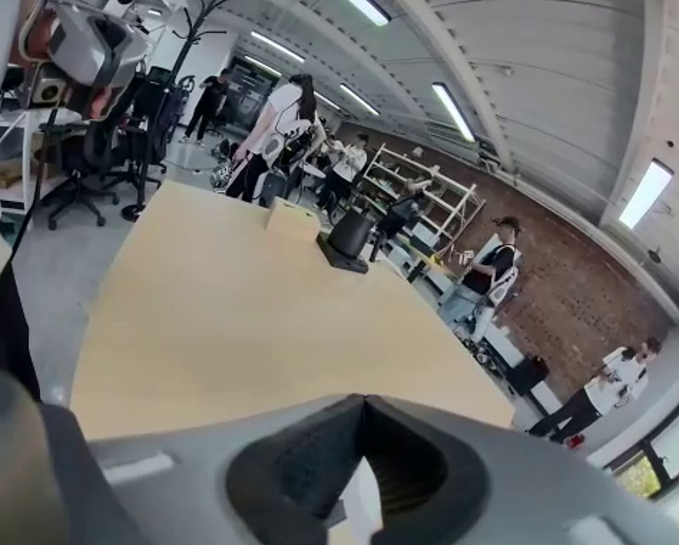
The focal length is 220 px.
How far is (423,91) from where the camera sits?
301.5 centimetres

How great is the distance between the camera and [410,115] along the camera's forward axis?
159.17 inches

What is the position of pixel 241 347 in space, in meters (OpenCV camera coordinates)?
(-0.155, 0.114, 0.315)

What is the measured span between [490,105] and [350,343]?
3.57 metres

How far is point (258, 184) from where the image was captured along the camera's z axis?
1454 millimetres

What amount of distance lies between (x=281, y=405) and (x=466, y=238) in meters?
4.42

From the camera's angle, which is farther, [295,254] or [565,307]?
[565,307]

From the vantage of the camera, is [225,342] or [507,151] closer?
[225,342]

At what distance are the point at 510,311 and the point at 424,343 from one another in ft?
11.48

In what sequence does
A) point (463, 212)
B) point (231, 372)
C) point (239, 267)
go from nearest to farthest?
point (231, 372) < point (239, 267) < point (463, 212)

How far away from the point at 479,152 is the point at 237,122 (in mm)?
6032

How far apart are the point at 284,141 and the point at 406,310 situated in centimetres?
133.8

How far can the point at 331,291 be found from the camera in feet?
1.92

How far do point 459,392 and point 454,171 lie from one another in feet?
16.33

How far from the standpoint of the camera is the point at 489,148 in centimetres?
312.4

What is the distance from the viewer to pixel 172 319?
0.943 feet

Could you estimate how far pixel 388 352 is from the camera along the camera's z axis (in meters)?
0.49

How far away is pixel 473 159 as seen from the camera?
11.841 feet

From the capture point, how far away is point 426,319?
0.76 meters

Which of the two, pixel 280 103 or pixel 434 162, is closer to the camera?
pixel 280 103

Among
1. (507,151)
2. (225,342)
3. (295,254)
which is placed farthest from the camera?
(507,151)

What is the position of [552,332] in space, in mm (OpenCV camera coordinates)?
(3276, 878, 2337)

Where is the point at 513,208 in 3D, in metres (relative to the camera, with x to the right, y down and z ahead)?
(3.081, -1.217, 3.107)
